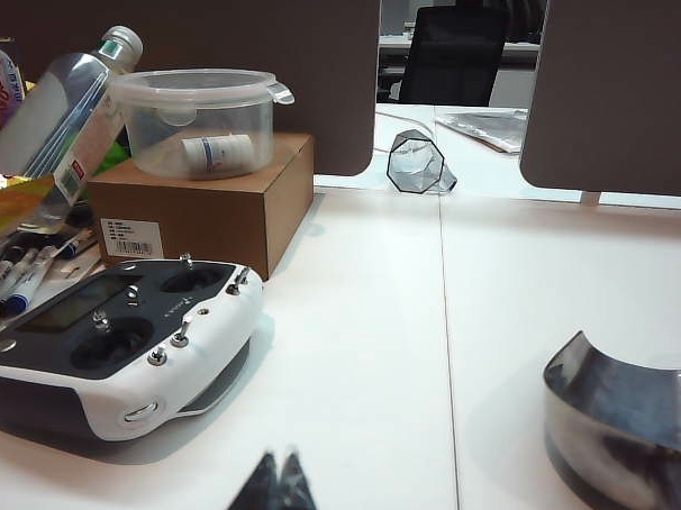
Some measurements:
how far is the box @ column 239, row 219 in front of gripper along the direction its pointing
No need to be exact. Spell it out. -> three hundred sixty-four millimetres
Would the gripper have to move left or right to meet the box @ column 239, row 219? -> left
